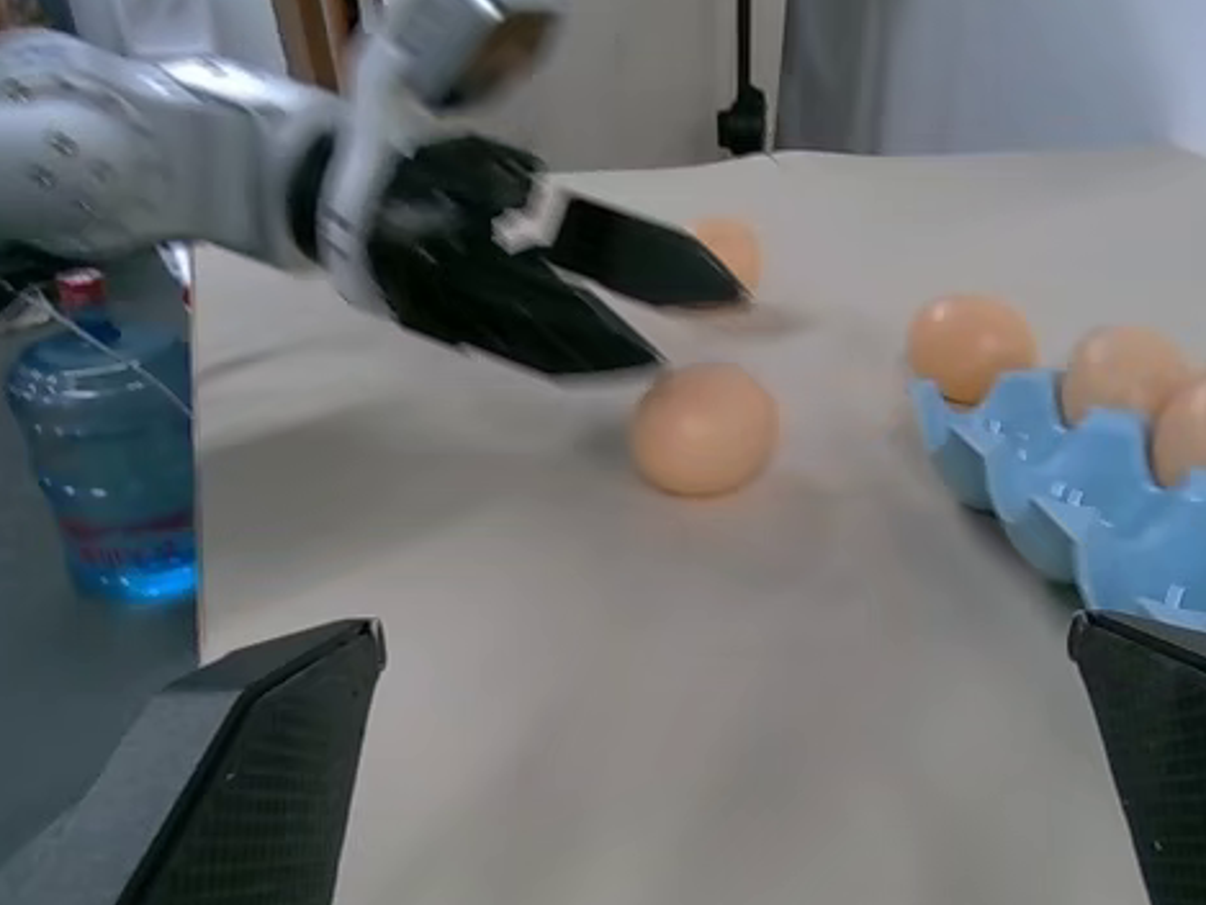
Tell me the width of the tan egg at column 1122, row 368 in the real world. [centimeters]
The tan egg at column 1122, row 368: about 3.7 centimeters.
